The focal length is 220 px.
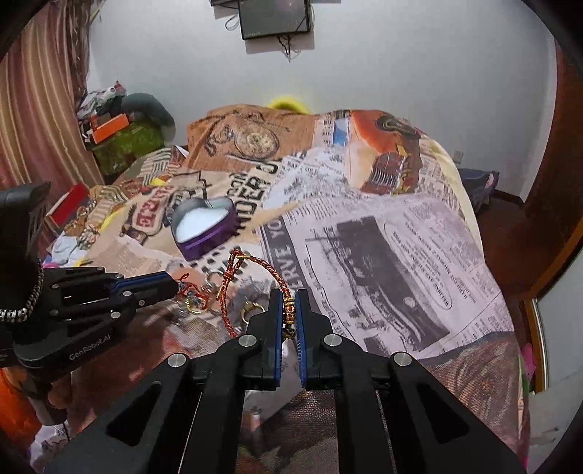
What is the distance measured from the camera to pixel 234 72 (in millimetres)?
1095

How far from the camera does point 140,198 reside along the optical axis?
14.92 inches

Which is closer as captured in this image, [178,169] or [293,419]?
[293,419]

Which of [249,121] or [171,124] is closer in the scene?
[249,121]

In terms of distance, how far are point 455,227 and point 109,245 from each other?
1.865 ft

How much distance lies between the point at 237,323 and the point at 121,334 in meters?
0.09

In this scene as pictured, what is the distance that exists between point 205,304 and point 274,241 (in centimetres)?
9.3

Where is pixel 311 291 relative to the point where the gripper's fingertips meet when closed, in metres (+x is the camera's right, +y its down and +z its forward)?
(0.022, 0.006, 0.057)

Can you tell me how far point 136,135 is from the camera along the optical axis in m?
1.22

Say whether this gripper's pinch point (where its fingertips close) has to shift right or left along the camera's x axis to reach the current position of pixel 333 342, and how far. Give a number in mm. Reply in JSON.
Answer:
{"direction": "right", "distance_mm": 18}

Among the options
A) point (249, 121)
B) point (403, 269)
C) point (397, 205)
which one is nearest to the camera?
point (403, 269)

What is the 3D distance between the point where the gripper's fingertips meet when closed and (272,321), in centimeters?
3.5

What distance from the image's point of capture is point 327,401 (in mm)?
108

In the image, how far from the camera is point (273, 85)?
113.8 centimetres

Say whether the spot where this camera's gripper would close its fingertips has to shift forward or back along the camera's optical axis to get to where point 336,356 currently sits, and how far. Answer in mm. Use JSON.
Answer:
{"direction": "back", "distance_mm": 57}

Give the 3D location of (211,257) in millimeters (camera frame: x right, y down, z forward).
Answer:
(-75, 17, 223)

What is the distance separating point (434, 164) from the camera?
0.42 meters

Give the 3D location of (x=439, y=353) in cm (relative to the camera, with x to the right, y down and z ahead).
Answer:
(12.4, 8.9, 13.1)

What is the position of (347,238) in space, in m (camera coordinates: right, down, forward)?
(0.070, -0.003, 0.241)

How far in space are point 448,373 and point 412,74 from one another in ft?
4.72

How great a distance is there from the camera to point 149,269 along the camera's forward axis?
10.43 inches

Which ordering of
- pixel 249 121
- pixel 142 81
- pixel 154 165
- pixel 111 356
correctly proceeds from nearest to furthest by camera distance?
1. pixel 111 356
2. pixel 249 121
3. pixel 154 165
4. pixel 142 81

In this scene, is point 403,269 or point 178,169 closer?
point 403,269

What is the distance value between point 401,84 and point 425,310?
1.36 metres

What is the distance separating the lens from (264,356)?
0.07 meters

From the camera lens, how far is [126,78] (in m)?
1.12

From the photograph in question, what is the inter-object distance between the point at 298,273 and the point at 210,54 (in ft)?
5.04
